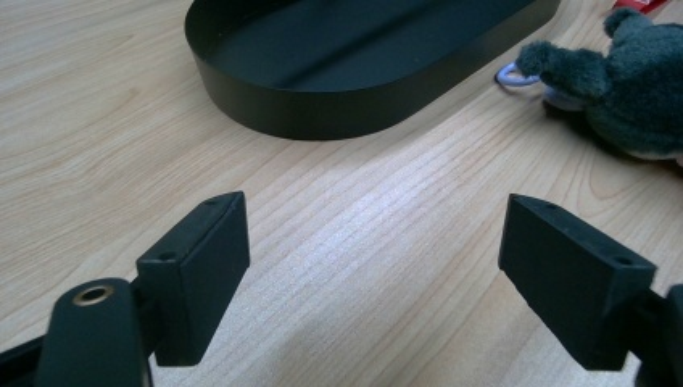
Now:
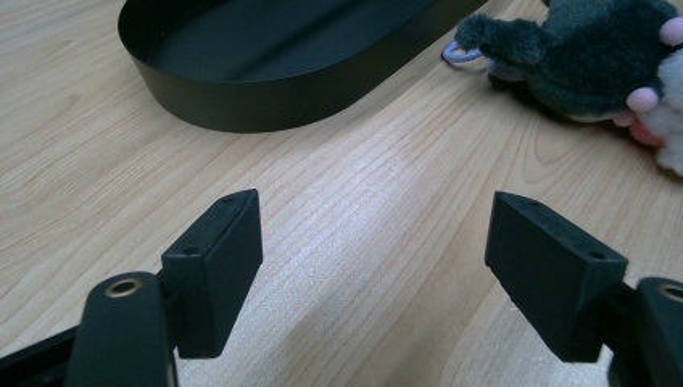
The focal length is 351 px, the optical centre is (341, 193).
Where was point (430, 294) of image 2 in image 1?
[478, 322]
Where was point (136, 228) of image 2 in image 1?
hidden
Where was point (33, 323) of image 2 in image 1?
hidden
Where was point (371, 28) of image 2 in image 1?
[424, 44]
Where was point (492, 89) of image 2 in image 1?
[546, 116]
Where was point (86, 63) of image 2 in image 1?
[146, 58]
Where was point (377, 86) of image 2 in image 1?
[429, 104]
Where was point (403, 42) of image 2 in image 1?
[460, 62]
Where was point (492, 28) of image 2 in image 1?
[556, 56]
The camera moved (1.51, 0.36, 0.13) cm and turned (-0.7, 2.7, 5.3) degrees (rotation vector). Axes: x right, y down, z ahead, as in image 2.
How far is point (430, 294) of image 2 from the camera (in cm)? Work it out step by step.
Same point in image 1: (478, 322)
Lens distortion: small
Corrected for the turn = (478, 322) rotated by (0.7, -2.7, -5.3) degrees = (470, 303)
Disparity in x = 470 - 430 = 40 px
Pixels from centre = 470 - 341 = 129 px
Depth = (focal length * move right - pixels from centre * move ahead) / disparity = (351 * 1.51 - 129 * 0.13) / 40 = (530.01 - 16.77) / 40 = 513.24 / 40 = 12.8 cm
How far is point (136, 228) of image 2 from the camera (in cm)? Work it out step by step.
Same point in image 1: hidden, so can't triangulate
Estimated depth: about 14.7 cm
